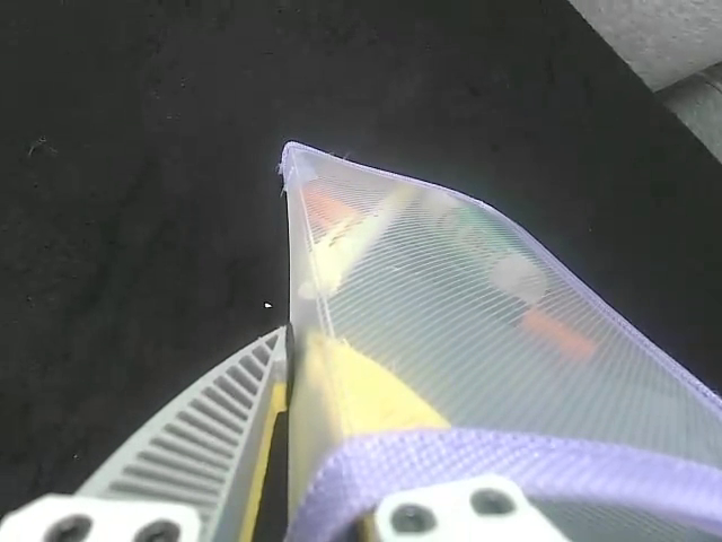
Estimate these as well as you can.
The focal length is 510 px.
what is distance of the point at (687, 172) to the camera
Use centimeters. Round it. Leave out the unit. 29
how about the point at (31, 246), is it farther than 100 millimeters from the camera Yep.
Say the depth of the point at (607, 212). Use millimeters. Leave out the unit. 279
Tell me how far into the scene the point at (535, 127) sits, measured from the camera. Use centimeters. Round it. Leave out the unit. 28
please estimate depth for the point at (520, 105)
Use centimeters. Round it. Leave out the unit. 27
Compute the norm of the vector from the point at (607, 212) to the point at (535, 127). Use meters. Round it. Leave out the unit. 0.06
